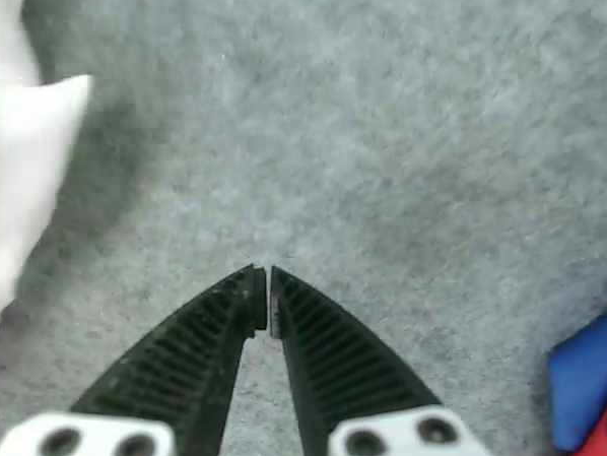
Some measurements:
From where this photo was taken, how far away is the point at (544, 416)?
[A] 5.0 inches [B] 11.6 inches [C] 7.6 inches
C
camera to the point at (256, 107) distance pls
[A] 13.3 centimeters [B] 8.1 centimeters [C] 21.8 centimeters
A
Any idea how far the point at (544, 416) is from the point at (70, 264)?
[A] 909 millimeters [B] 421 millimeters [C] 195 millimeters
C
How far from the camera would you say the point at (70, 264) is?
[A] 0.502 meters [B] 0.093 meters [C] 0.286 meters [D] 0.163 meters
D
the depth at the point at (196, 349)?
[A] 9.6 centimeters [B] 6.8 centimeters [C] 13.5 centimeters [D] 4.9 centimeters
A
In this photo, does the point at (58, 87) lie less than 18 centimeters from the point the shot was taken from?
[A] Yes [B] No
A
